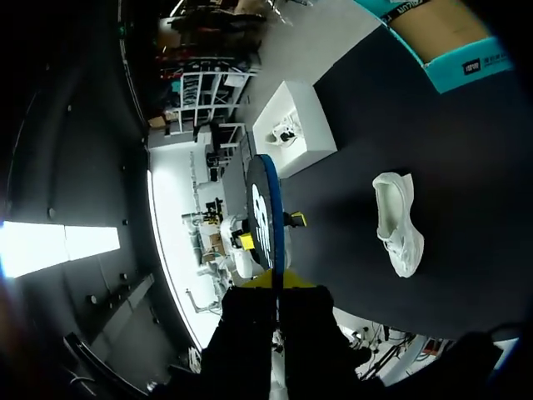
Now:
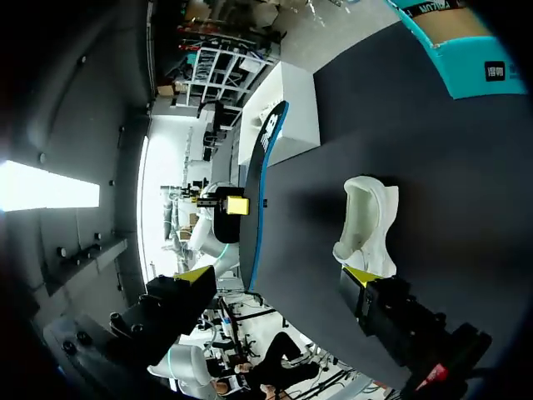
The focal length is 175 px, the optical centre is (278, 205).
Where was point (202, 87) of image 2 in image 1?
[192, 111]
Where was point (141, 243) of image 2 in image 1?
[167, 274]
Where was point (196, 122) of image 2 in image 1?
[195, 146]
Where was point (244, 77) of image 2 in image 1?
[230, 92]
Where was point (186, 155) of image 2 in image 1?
[193, 180]
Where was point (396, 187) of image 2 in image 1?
[409, 174]
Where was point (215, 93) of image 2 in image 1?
[206, 114]
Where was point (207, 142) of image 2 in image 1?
[211, 163]
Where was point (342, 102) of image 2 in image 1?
[349, 109]
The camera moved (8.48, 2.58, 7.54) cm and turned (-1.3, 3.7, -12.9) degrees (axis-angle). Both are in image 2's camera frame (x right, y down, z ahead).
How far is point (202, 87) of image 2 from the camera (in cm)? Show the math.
Same point in image 1: (192, 111)
Lens distortion: too large to triangulate
Depth ≈ 349.8 cm
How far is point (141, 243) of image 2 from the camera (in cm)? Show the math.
Same point in image 1: (167, 274)
Lens distortion: too large to triangulate
Depth ≈ 353.0 cm
